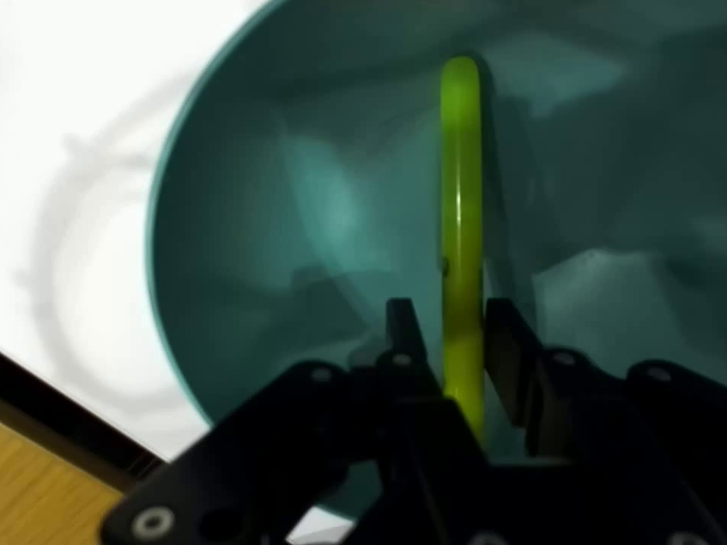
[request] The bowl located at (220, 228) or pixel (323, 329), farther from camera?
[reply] Pixel (323, 329)
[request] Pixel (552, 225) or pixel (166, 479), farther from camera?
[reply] Pixel (552, 225)
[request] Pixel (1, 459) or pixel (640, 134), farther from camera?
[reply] Pixel (1, 459)
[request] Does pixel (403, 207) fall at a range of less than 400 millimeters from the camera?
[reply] Yes
